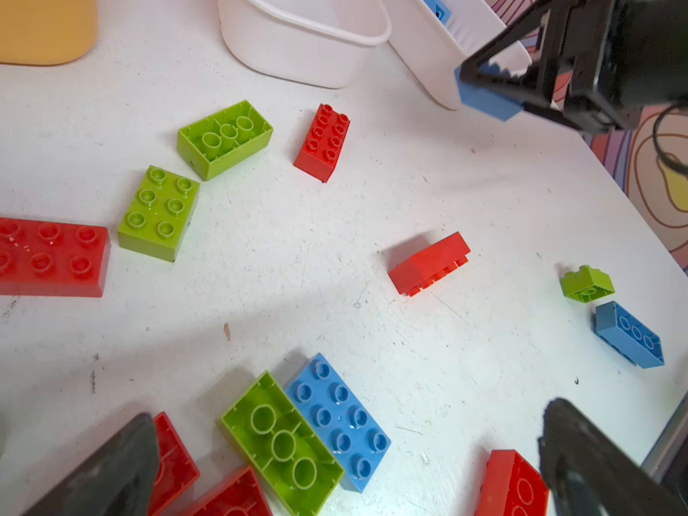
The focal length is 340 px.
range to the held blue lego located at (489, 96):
274 mm
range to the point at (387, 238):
295 mm
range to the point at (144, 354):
178 mm
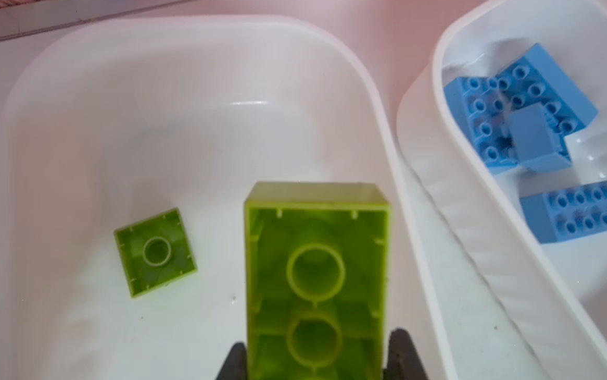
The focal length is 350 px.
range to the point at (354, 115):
185 mm
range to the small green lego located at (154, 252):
170 mm
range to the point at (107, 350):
173 mm
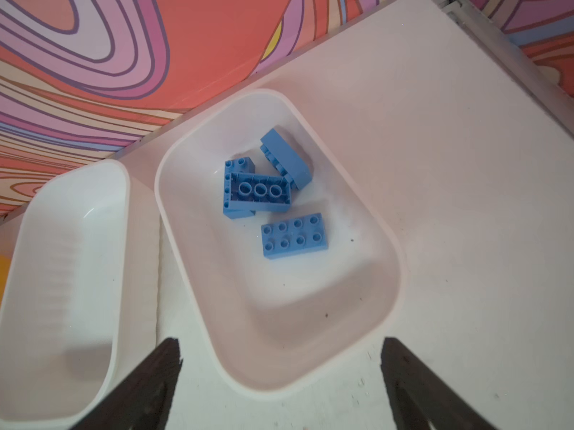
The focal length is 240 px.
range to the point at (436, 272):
221 mm
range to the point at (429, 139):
258 mm
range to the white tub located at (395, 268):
178 mm
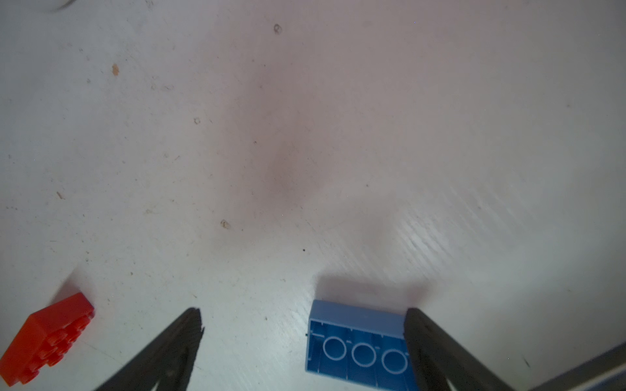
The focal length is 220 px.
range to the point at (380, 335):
117 mm
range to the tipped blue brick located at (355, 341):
120 mm
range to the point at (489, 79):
117 mm
